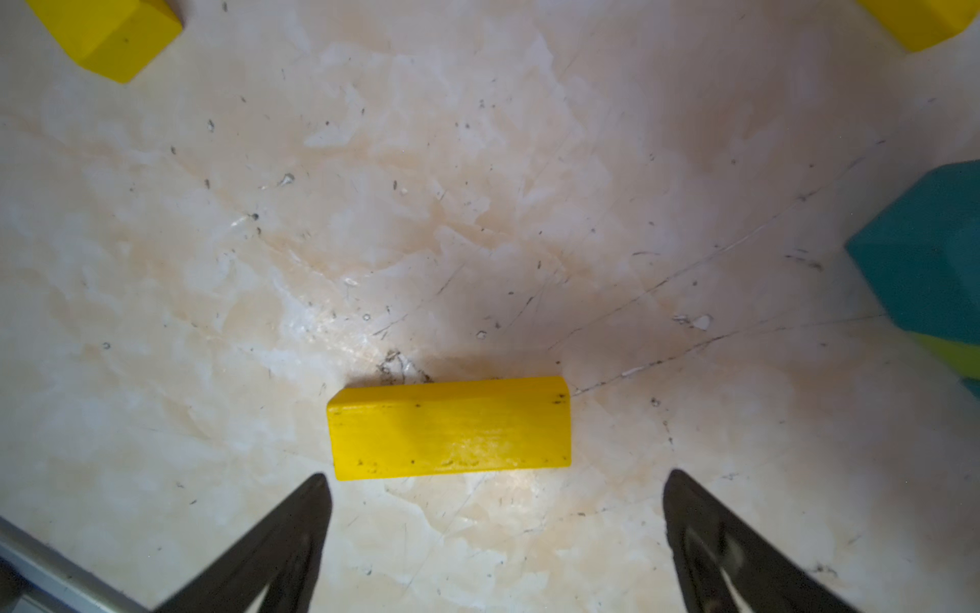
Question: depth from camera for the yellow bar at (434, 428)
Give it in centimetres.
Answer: Approx. 12.9 centimetres.

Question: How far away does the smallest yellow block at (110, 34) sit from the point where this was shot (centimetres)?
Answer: Approx. 10.7 centimetres.

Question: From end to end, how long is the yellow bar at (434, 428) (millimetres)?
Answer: Approx. 90 millimetres.

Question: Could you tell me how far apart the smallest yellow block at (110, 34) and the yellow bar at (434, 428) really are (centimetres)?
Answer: Approx. 15.7 centimetres.

